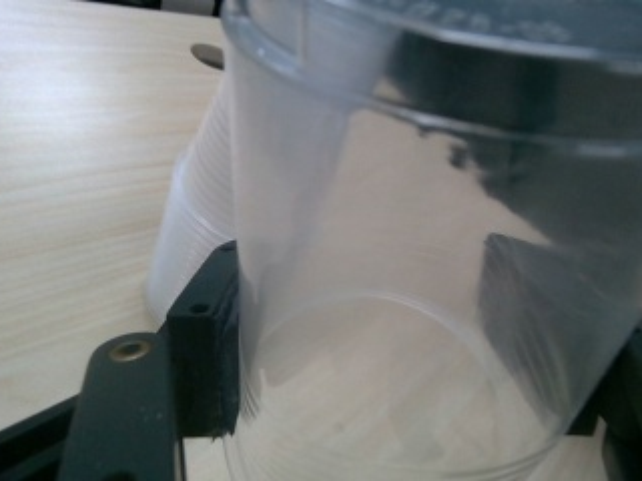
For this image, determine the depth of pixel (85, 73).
It's roughly 34.8 cm from the lens.

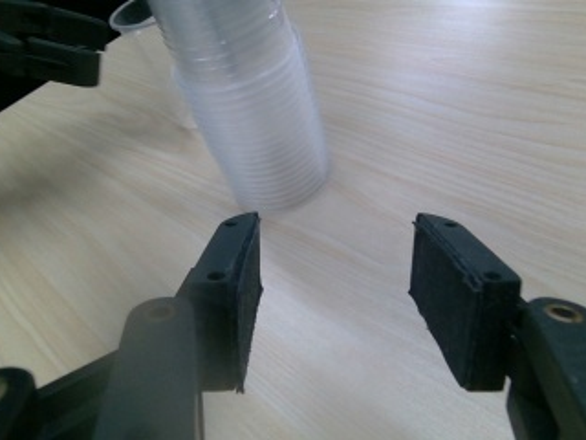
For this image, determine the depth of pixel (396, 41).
It's roughly 35.0 cm from the lens.

